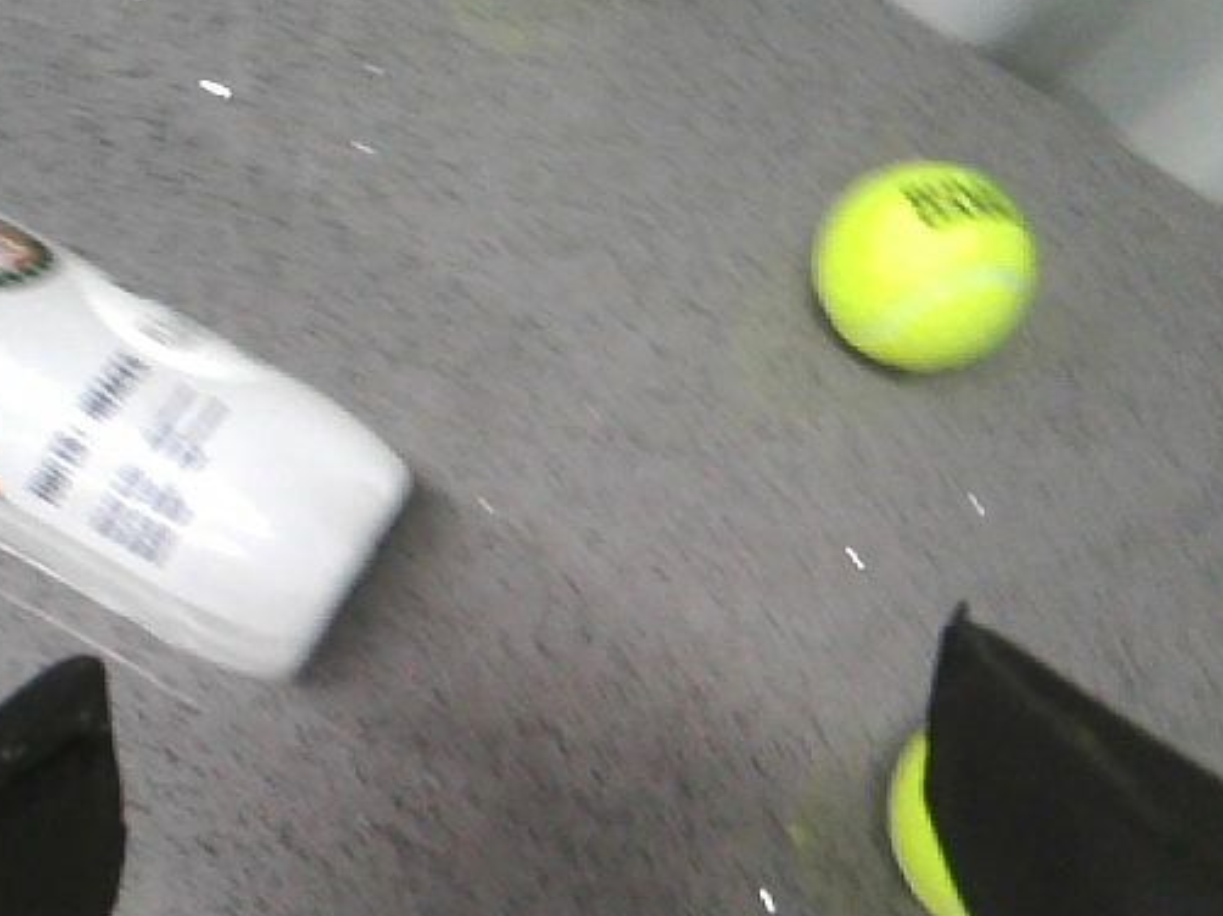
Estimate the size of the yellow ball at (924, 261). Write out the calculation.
True size ≈ 6.9 cm
Edges: (924, 162), (924, 371)
Size in pixels = 371 - 162 = 209 px
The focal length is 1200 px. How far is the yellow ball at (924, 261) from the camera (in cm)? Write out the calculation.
Depth = focal length · true size / size in pixels = 1200 · 6.9 / 209 = 39.6 cm
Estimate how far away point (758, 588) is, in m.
0.38
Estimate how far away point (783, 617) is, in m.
0.38
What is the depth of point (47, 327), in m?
0.28
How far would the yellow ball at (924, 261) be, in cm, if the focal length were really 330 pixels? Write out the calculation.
Depth = focal length · true size / size in pixels = 330 · 6.9 / 209 = 10.9 cm
